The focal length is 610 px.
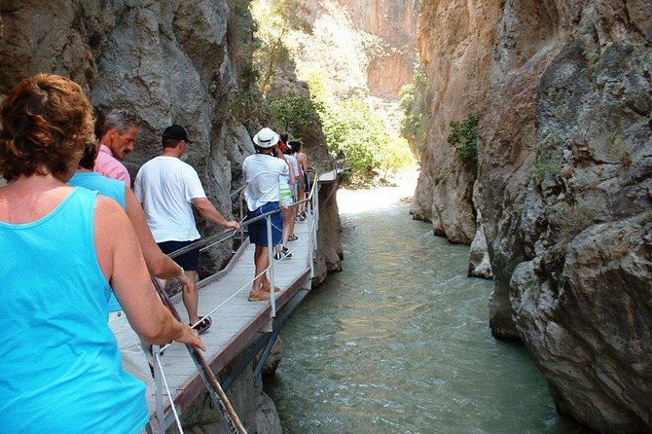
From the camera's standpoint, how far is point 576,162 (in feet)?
23.2

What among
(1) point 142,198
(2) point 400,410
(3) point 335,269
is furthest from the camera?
(3) point 335,269

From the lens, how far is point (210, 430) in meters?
5.46

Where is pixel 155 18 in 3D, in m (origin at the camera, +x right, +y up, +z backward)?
(-2.33, 2.70, -8.25)

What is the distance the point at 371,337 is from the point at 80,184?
34.1 feet

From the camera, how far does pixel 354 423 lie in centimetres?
852

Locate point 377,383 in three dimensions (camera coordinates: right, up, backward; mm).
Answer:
(837, -2735, -9922)

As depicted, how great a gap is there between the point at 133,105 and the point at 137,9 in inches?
56.2

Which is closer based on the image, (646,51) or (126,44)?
(646,51)

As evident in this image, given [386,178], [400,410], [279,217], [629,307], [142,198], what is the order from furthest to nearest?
[386,178] → [400,410] → [279,217] → [629,307] → [142,198]

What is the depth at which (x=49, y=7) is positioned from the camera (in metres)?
5.85

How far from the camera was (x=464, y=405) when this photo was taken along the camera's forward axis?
350 inches

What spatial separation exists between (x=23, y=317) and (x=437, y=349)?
405 inches

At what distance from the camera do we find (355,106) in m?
52.5

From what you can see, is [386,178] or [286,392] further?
[386,178]

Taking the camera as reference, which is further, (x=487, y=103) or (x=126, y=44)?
(x=487, y=103)

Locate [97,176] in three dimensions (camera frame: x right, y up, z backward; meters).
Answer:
(-0.87, 0.15, -2.31)

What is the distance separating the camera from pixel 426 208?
27.3 m

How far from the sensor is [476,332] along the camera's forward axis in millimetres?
11750

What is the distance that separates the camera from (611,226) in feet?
19.5

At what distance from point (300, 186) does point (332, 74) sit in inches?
2531

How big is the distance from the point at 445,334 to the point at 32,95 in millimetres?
11055

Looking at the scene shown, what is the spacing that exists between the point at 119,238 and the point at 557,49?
33.2 ft
